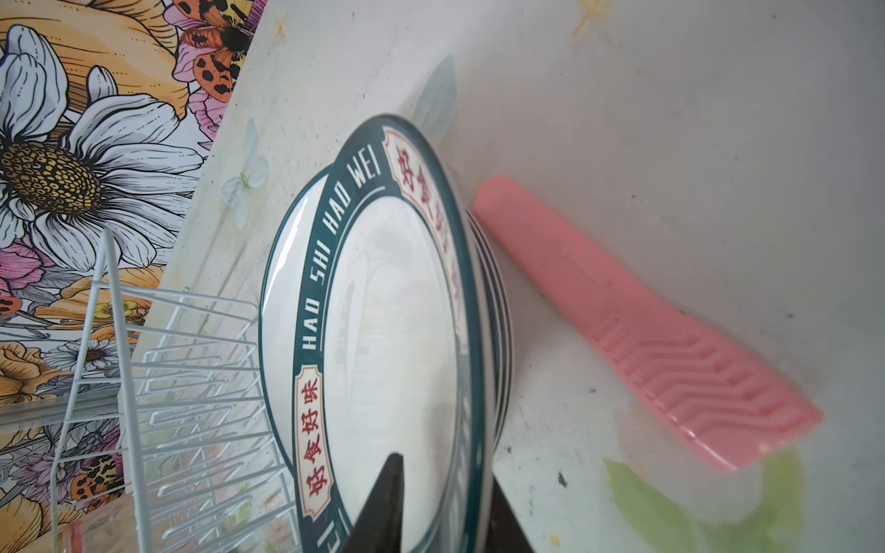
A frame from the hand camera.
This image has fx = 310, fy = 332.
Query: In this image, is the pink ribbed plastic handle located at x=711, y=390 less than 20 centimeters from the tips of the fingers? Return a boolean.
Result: true
